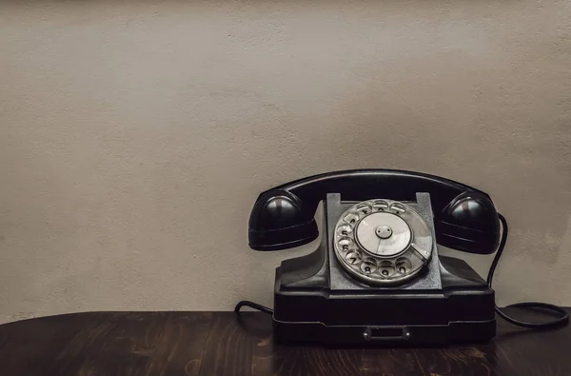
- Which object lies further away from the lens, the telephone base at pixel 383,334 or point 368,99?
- The more distant is point 368,99.
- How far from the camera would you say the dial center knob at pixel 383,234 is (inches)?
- It's about 31.8 in away.
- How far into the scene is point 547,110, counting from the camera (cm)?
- Close to 91.2 cm.
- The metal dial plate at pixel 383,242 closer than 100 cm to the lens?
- Yep.
